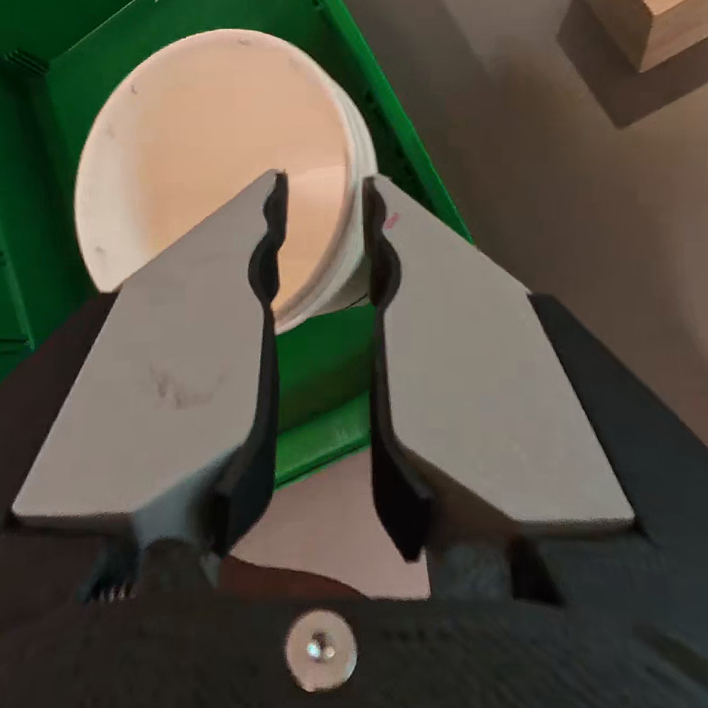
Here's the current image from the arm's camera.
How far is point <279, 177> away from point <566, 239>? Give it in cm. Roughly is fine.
They're about 17 cm apart.
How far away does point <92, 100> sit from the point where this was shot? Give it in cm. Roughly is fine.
About 32 cm.
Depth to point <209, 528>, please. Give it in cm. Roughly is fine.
It's roughly 8 cm from the lens.
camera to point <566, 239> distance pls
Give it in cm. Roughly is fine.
25 cm.
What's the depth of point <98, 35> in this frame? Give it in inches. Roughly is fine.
Close to 13 in.
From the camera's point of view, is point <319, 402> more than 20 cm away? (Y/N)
Y
